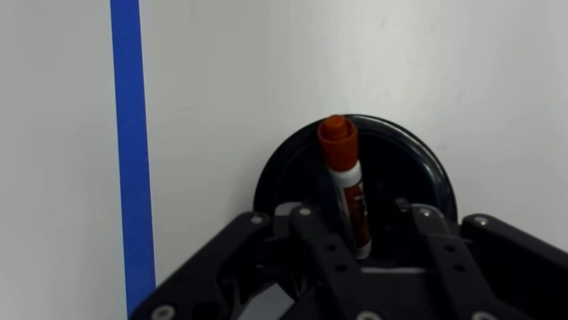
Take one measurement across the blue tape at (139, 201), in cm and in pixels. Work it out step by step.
Physical size ≈ 2.3 cm
Opposite edges: (119, 157), (148, 155)
Apparent size = √((148 - 119)² + (157 - 155)²) = 29 px
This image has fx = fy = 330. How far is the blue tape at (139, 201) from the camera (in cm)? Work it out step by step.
Distance from the camera = focal length × physical size / apparent size = 330 × 2.3 / 29 = 26.2 cm
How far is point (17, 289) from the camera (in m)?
0.259
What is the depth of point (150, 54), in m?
0.267
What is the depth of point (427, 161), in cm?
16.3
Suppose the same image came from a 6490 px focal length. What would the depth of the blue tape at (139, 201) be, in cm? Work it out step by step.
Distance from the camera = focal length × physical size / apparent size = 6490 × 2.3 / 29 = 514.7 cm
